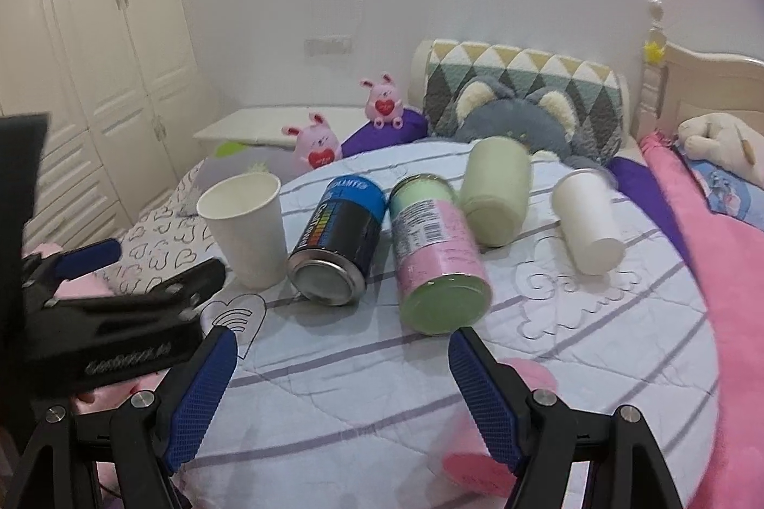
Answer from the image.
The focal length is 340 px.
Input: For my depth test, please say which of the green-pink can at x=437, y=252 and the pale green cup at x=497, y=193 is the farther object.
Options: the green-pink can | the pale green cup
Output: the pale green cup
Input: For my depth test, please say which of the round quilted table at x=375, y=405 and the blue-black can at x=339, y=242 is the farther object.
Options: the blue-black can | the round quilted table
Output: the blue-black can
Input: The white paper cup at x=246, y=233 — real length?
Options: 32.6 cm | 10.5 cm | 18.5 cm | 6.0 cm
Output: 10.5 cm
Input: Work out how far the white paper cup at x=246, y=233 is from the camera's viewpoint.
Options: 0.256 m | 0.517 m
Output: 0.256 m
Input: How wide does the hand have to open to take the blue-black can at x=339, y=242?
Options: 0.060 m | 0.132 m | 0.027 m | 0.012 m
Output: 0.060 m
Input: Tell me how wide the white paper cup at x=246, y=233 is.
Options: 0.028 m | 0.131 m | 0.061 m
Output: 0.061 m
